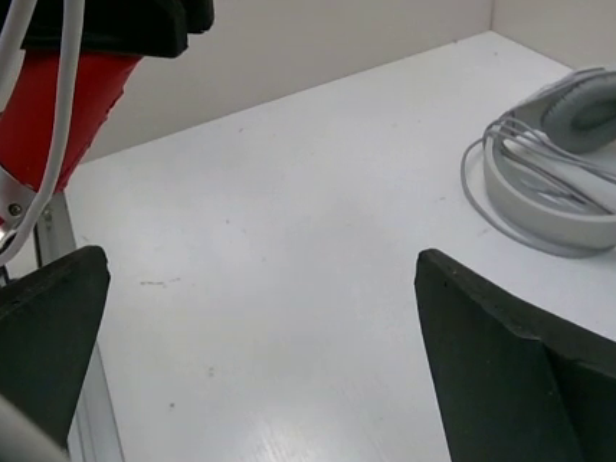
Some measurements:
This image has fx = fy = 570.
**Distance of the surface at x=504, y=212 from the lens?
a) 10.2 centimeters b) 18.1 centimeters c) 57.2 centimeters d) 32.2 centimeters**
c) 57.2 centimeters

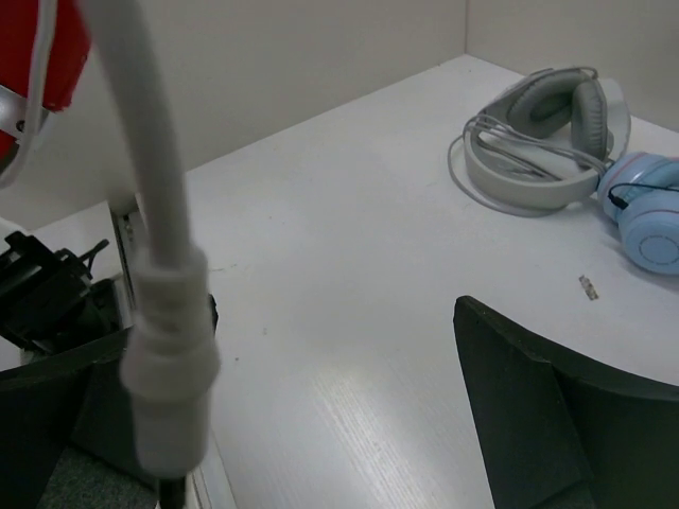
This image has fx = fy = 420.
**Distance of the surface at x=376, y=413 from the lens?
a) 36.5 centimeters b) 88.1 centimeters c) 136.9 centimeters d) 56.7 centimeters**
a) 36.5 centimeters

